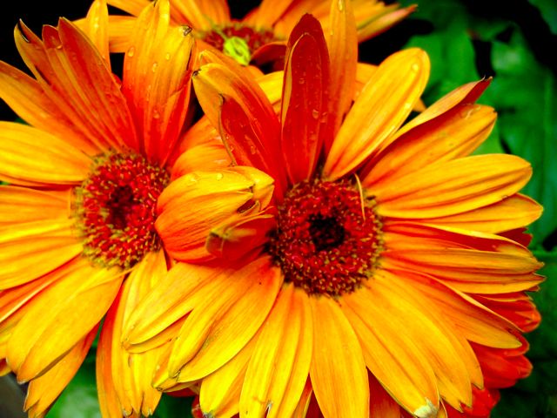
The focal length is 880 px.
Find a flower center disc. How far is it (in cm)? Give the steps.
Location: (325, 237)
Edge pixels: (319, 180), (333, 296)
Size in pixels = √((333 - 319)² + (296 - 180)²) = 117 px
True size ≈ 2.6 cm
Distance from the camera = focal length × true size / size in pixels = 880 × 2.6 / 117 = 19.6 cm
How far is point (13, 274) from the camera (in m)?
0.181
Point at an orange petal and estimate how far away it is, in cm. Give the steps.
Location: (305, 100)
Edge pixels: (301, 180), (310, 15)
Size in pixels = √((310 - 301)² + (180 - 15)²) = 165 px
True size ≈ 3.3 cm
Distance from the camera = focal length × true size / size in pixels = 880 × 3.3 / 165 = 17.6 cm
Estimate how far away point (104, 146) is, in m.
0.195
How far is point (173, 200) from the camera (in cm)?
16.7
